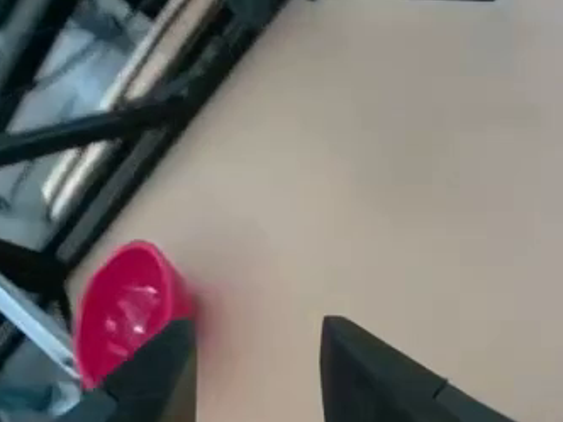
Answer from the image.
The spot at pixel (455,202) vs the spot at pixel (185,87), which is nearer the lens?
The spot at pixel (455,202)
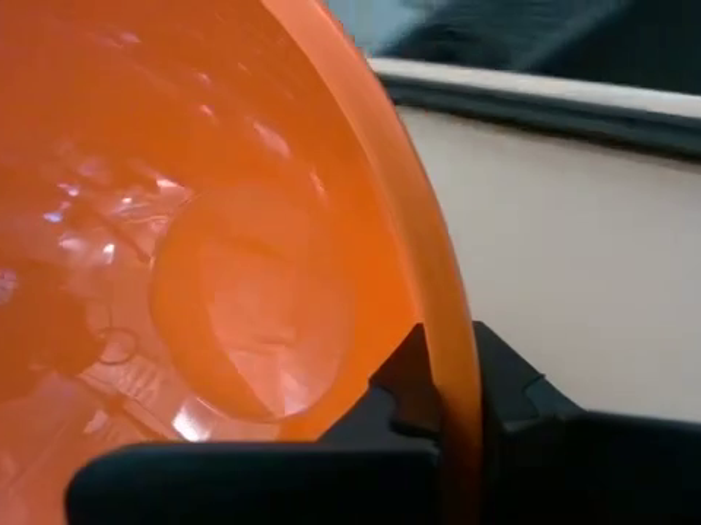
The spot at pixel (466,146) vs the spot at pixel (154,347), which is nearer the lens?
The spot at pixel (154,347)
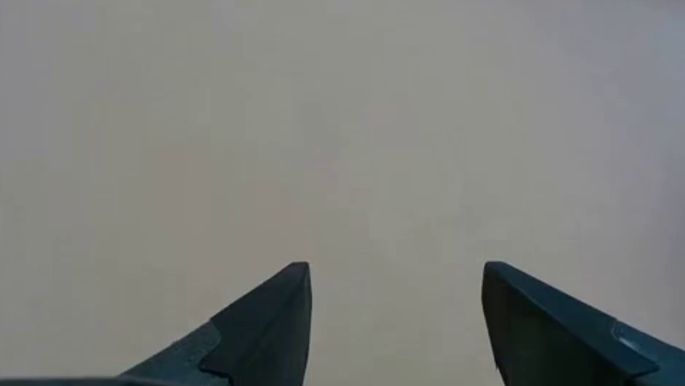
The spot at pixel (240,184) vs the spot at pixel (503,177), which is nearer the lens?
The spot at pixel (240,184)
